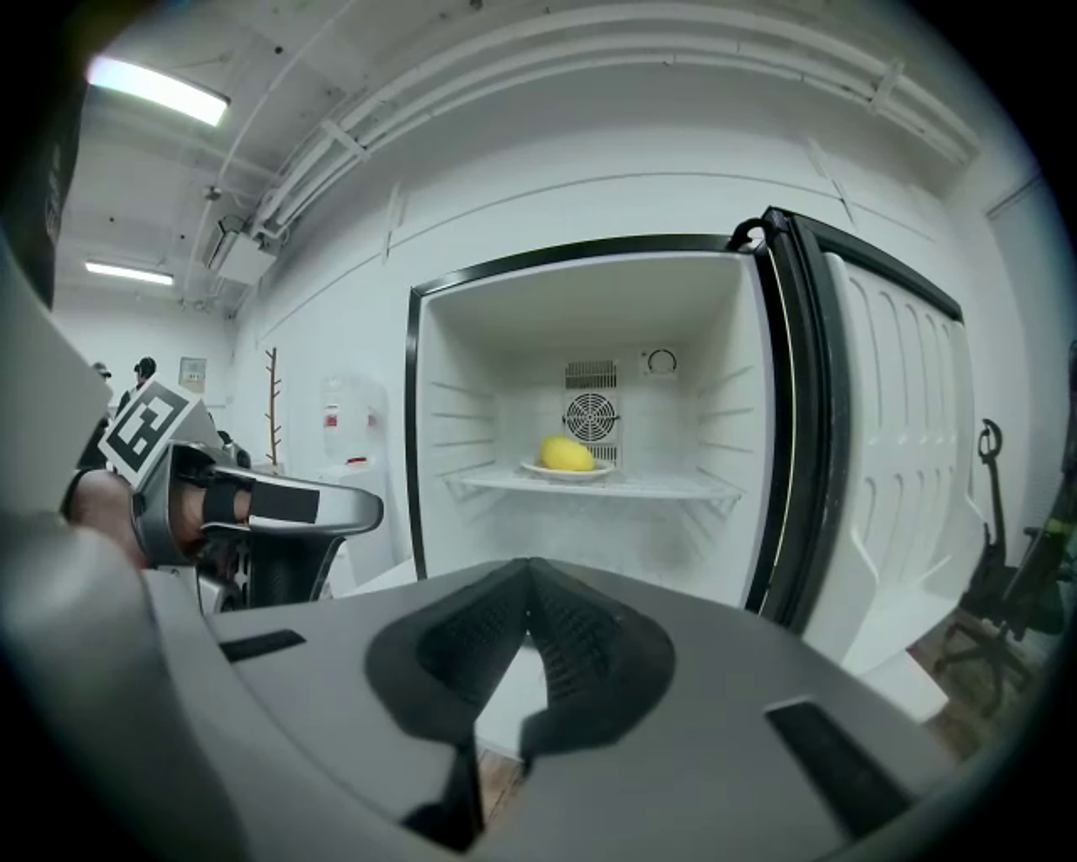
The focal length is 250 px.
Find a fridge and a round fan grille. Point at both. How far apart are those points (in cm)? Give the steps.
Fridge: at (727, 423), depth ≈ 25.1 cm
Round fan grille: at (589, 418), depth ≈ 42.8 cm
Offset across the image ≈ 12.7 cm
Depth offset = 42.8 − 25.1 = 17.7 cm
Distance = √(offset across the image² + depth offset²) = √(12.7² + 17.7²) = 21.8 cm
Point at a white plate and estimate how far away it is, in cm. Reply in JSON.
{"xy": [569, 473], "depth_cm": 28.3}
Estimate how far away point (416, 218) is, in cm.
115.8
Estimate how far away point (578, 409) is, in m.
0.434
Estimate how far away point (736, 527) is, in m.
0.214
